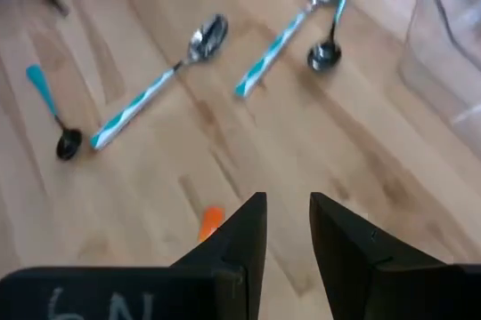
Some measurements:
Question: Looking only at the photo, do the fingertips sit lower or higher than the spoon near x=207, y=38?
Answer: lower

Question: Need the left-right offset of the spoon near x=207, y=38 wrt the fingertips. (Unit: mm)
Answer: 77 mm to the left

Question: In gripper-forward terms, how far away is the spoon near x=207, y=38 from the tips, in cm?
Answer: 25.4 cm

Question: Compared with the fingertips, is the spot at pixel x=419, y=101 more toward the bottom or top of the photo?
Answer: top

